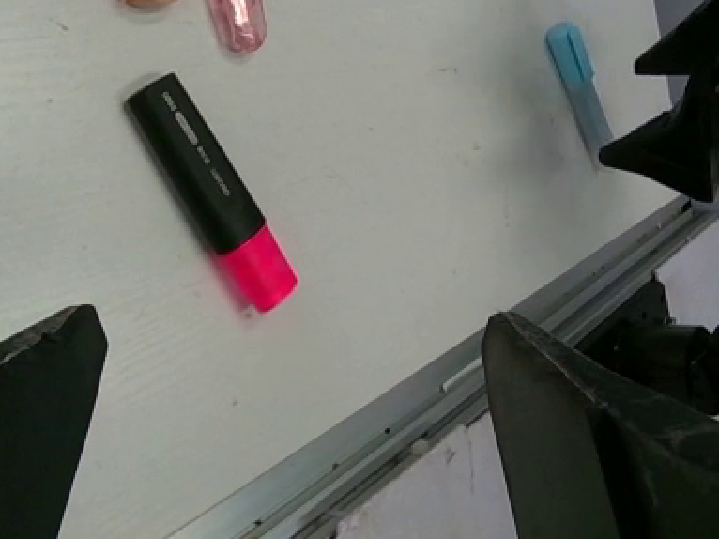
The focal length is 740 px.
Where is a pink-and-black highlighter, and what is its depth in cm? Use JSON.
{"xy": [207, 184], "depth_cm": 29.6}
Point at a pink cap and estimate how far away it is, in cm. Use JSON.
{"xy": [258, 265], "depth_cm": 31.0}
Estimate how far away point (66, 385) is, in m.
0.13
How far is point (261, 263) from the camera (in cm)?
31.1
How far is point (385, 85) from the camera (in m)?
0.40
